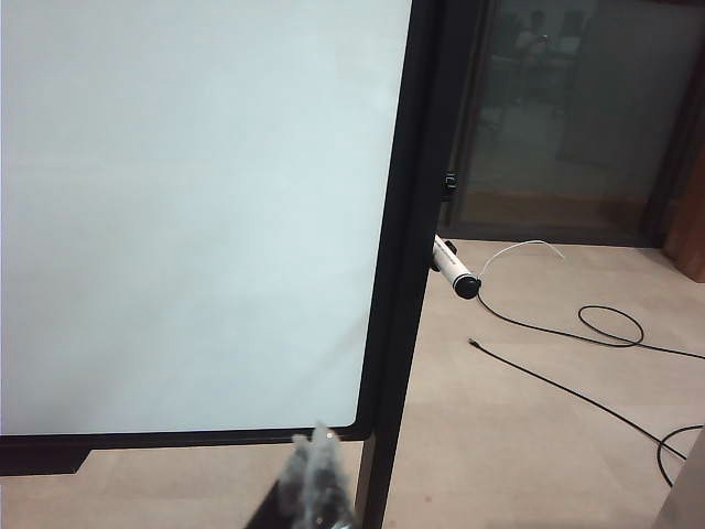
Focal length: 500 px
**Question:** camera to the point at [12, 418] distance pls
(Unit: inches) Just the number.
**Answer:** 14.7

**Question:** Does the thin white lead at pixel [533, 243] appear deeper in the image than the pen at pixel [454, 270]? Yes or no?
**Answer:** yes

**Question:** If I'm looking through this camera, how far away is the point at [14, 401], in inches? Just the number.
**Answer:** 14.5

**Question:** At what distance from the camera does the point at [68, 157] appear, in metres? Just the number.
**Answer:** 0.299

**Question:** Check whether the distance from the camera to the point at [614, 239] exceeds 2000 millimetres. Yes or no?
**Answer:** yes

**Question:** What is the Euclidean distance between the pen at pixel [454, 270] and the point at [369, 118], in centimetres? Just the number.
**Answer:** 11.0

